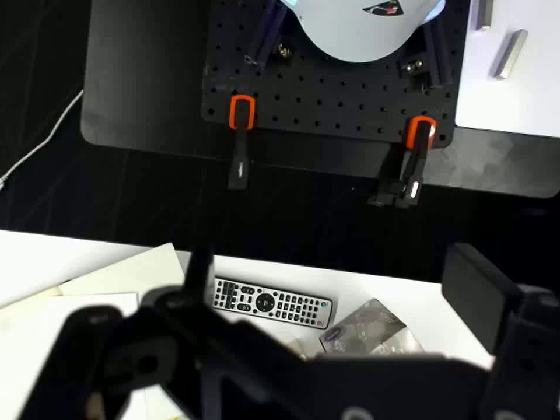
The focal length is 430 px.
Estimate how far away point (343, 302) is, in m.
0.680
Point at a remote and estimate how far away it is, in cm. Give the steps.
Pixel: (281, 305)
Endpoints: (268, 318), (274, 288)
Size in pixels = √((274 - 268)² + (318 - 288)²) = 31 px
Real size ≈ 4.9 cm
Depth = focal length × real size / size in pixels = 430 × 4.9 / 31 = 68.0 cm
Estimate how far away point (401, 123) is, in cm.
51.0
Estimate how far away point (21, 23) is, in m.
1.386
